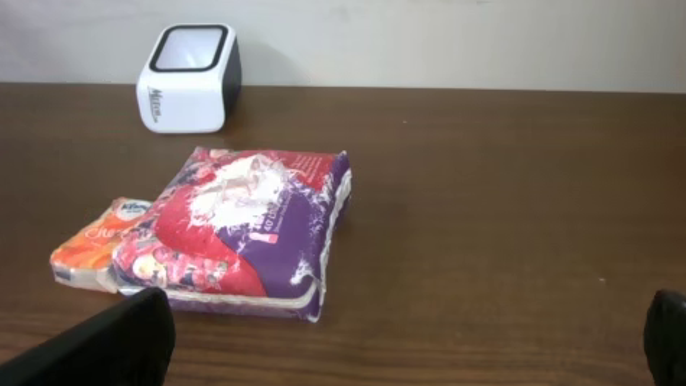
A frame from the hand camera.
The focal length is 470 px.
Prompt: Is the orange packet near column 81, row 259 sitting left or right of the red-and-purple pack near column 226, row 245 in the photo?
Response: left

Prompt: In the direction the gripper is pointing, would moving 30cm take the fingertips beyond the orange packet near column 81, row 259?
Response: yes

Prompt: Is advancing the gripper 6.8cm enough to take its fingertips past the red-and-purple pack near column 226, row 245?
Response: no

